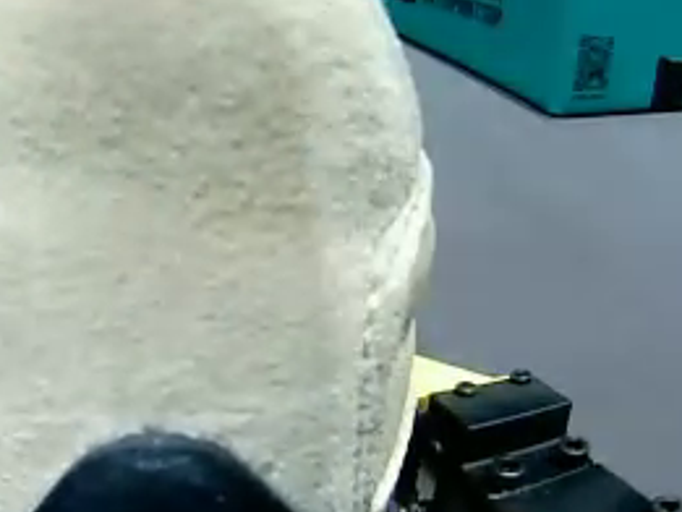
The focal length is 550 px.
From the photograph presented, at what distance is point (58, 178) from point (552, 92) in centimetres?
40.0

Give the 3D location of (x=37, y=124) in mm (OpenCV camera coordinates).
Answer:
(-28, -12, 44)

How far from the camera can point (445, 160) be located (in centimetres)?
30.6

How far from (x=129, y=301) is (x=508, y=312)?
171mm

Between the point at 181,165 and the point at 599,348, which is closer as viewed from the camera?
the point at 181,165

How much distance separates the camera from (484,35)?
1.453ft

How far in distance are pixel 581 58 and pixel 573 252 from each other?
8.11 inches

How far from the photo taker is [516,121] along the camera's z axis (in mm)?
374

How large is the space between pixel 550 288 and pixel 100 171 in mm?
196

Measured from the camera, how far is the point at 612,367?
174mm

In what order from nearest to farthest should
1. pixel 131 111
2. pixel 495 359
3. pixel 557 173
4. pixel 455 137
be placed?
pixel 131 111
pixel 495 359
pixel 557 173
pixel 455 137

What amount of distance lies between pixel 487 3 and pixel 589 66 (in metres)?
0.111

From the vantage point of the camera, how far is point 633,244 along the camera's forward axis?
24.2 cm

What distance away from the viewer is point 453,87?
431 millimetres

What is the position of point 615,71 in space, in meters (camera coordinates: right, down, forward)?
(0.227, -0.127, 0.386)

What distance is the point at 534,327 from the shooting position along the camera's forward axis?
0.190 metres

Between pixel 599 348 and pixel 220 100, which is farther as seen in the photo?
pixel 599 348

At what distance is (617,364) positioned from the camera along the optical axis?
17.5cm

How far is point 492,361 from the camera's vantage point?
17.4 centimetres

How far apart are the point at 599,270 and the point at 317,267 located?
20.5 centimetres

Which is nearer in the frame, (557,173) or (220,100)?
(220,100)

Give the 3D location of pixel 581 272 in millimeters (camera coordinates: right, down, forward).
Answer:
(103, 11, 221)

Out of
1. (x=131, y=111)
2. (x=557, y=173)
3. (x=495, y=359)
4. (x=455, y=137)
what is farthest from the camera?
(x=455, y=137)
